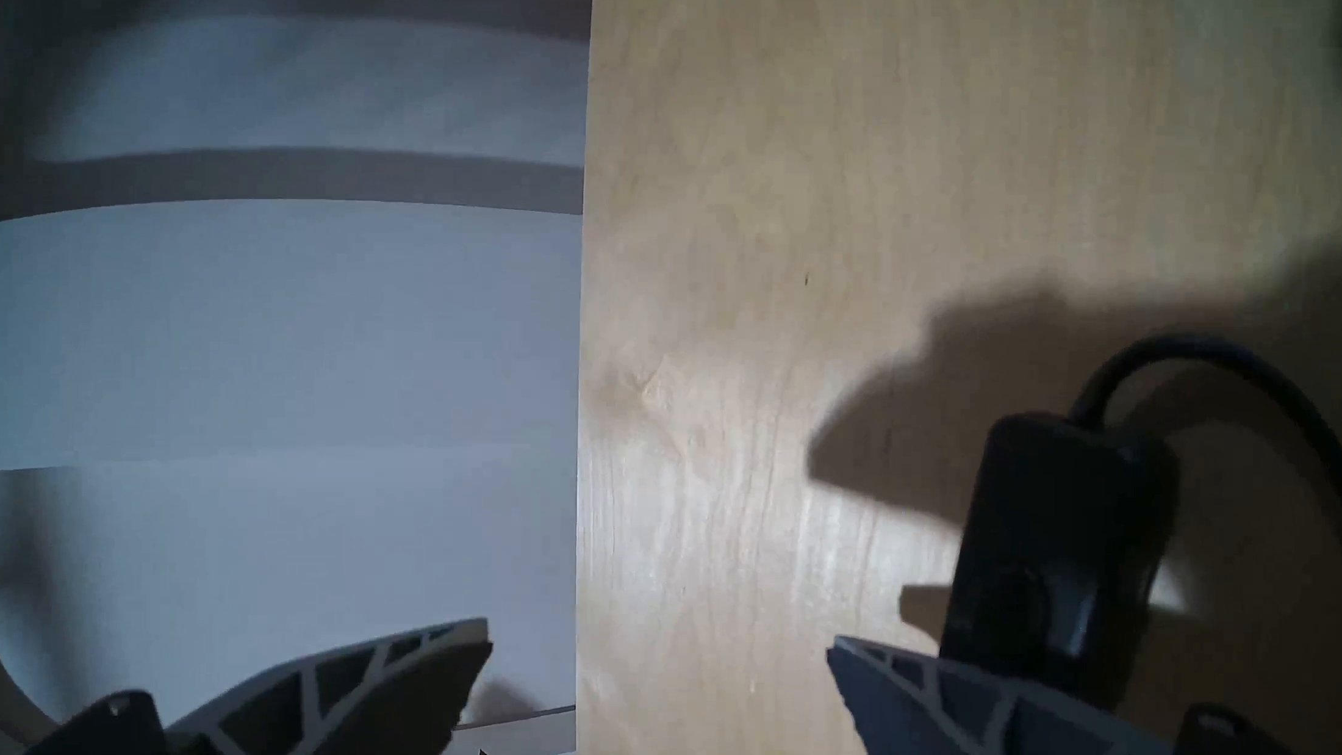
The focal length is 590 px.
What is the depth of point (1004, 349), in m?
0.100
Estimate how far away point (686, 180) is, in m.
0.212
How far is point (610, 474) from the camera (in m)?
0.314
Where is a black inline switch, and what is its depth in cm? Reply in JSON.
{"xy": [1070, 503], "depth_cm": 7.7}
